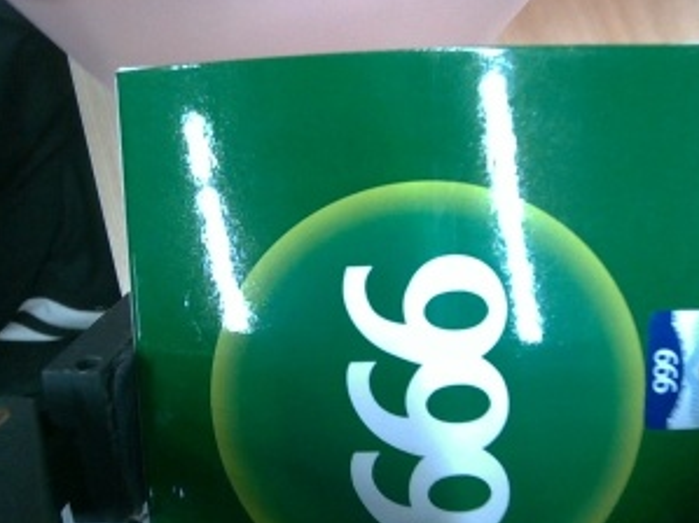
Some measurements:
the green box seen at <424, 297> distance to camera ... 2.6 inches.
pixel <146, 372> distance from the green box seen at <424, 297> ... 1.6 inches.
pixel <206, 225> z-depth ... 2.6 inches.
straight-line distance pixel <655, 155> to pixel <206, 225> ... 2.3 inches.
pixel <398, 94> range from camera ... 2.5 inches.
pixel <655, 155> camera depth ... 2.5 inches.
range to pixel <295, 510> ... 2.8 inches.
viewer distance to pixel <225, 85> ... 2.5 inches.
